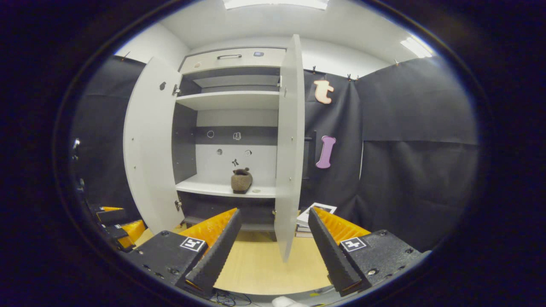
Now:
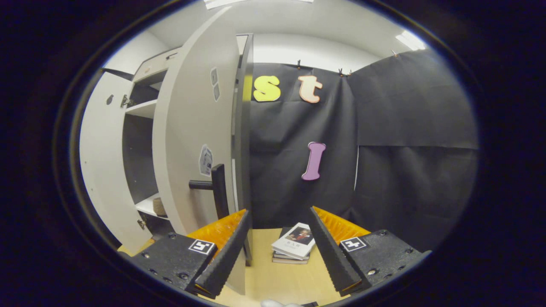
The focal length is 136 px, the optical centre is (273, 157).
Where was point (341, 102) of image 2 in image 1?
[349, 103]
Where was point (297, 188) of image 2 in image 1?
[313, 174]
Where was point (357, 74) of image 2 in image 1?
[363, 80]
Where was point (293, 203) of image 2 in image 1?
[308, 187]
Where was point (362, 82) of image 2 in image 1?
[367, 87]
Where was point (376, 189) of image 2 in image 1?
[378, 177]
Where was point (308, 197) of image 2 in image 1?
[321, 183]
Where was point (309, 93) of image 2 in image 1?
[323, 95]
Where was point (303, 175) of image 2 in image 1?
[317, 164]
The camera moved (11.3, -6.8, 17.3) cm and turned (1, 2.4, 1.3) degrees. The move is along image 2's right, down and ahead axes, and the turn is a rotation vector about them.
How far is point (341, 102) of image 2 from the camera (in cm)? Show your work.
Same point in image 1: (349, 103)
Lens distortion: too large to triangulate
Estimated depth ≈ 87.4 cm
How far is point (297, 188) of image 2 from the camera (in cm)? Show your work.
Same point in image 1: (313, 174)
Lens distortion: too large to triangulate
Estimated depth ≈ 90.5 cm
